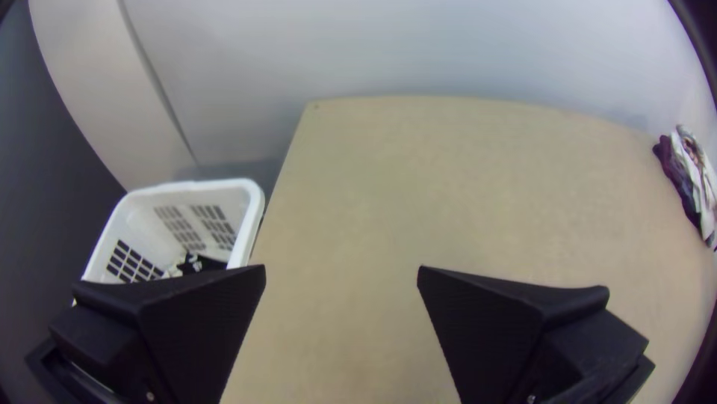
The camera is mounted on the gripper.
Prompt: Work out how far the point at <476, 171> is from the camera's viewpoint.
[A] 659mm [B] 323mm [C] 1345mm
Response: B

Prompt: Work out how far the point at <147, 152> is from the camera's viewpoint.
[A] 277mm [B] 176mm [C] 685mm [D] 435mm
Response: C

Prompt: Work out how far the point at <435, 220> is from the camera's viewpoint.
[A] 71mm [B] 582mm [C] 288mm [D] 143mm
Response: C

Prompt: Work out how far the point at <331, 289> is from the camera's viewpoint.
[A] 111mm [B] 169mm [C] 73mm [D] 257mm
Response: D

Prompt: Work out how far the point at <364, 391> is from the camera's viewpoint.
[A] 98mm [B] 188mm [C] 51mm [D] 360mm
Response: B

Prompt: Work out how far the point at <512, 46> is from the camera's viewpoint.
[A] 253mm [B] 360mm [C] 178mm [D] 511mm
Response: B

